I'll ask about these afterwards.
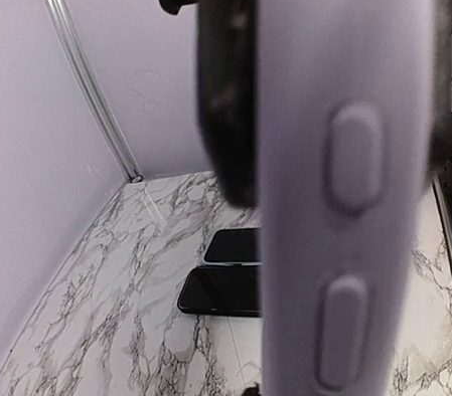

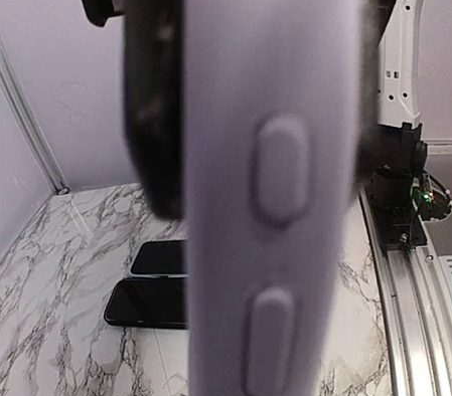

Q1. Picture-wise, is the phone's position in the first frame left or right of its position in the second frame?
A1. right

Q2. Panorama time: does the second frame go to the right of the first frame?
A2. yes

